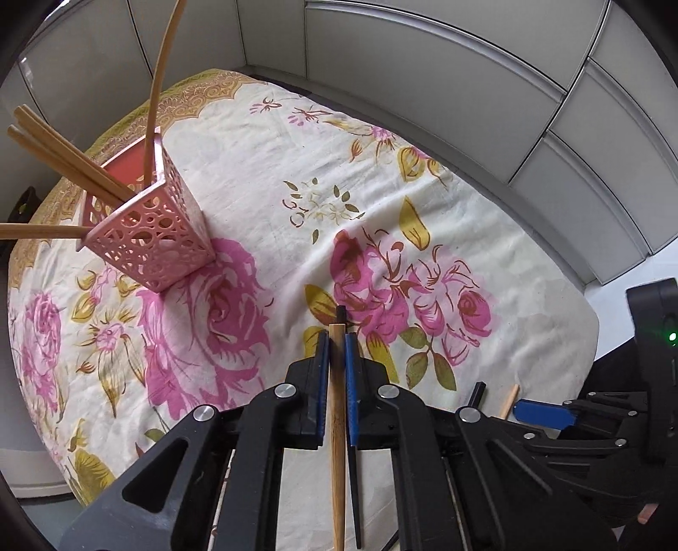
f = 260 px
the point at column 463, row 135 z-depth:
550 millimetres
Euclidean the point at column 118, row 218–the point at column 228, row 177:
151 millimetres
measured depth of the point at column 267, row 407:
65 millimetres
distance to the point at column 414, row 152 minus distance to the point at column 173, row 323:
75 millimetres
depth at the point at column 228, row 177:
243 millimetres
